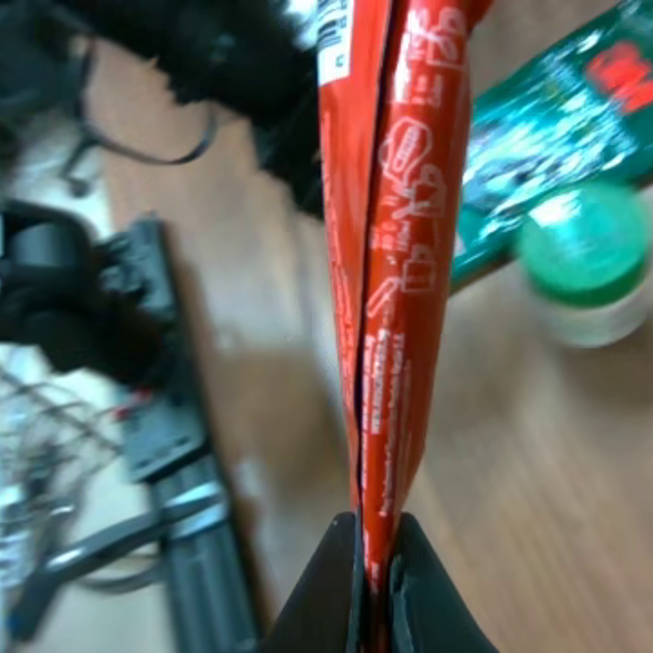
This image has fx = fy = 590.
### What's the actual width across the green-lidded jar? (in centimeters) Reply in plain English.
The true width of the green-lidded jar is 6.1 cm.

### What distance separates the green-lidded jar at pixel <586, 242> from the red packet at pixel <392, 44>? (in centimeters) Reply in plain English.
The actual distance between the green-lidded jar at pixel <586, 242> and the red packet at pixel <392, 44> is close to 24.0 cm.

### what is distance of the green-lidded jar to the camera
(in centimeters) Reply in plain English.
The camera sees the green-lidded jar at a depth of 29.4 cm.

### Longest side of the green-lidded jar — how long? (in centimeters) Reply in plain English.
The physical length of the green-lidded jar comes to roughly 9.5 cm.

